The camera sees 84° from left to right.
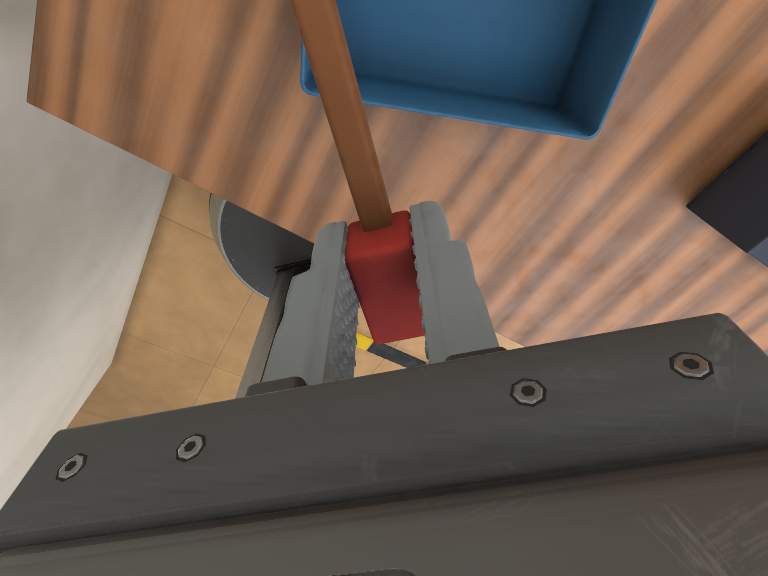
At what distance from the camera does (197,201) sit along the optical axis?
1380 millimetres

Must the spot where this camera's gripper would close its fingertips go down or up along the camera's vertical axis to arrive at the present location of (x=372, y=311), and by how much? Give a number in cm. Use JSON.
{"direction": "down", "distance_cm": 2.6}

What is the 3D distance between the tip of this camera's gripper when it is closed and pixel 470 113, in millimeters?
211

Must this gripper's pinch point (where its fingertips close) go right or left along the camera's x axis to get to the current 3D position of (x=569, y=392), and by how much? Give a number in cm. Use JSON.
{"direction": "right", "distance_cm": 2.5}

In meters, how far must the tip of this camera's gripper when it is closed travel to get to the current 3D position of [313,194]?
0.308

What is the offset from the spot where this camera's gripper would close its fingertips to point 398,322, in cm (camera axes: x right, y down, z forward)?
(0.5, 3.0, -0.8)

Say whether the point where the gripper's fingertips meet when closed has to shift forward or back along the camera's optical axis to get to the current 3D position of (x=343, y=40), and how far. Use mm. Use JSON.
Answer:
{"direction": "back", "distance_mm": 43}

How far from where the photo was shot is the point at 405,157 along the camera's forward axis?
1.373 feet

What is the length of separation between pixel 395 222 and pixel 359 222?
0.014 metres

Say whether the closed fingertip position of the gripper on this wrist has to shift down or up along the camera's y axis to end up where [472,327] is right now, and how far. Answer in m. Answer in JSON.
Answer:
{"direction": "down", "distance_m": 0.026}

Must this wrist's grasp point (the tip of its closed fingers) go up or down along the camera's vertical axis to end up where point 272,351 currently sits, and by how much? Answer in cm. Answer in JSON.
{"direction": "down", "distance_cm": 3.3}

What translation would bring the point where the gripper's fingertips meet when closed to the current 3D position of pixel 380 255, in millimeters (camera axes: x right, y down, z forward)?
(-1, 8, -23)

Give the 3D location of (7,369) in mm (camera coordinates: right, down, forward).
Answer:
(-712, 154, 813)

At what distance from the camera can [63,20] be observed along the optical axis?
0.350 m

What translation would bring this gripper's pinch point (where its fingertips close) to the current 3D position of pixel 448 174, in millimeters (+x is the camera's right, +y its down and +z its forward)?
(64, -95, 277)

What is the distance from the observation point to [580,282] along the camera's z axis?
0.508 metres

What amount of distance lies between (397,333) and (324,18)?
0.306ft

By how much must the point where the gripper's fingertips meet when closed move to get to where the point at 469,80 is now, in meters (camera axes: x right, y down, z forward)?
(0.075, -0.163, 0.224)

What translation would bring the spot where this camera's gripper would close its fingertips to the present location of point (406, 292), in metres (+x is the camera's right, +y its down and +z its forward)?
(0.007, 0.019, -0.015)
